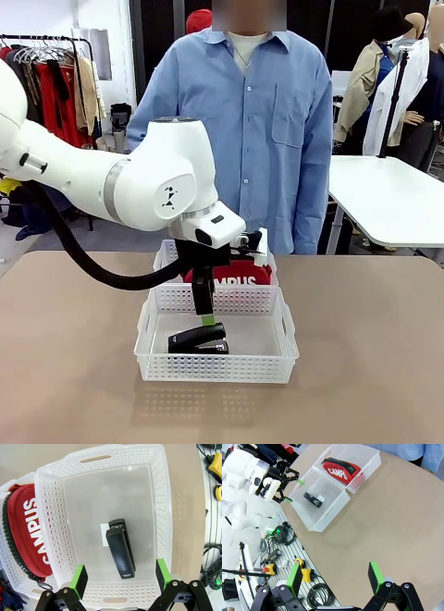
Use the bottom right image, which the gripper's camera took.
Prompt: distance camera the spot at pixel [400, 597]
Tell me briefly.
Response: The spot at pixel [400, 597] sits about 8.4 cm away.

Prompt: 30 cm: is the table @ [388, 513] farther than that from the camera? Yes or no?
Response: Yes.

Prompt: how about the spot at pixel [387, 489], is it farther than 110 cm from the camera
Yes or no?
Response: No.

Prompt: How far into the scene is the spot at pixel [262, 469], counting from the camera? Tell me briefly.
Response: Depth: 35.6 cm.

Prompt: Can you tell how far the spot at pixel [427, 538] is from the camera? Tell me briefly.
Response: It's 31.9 cm away.

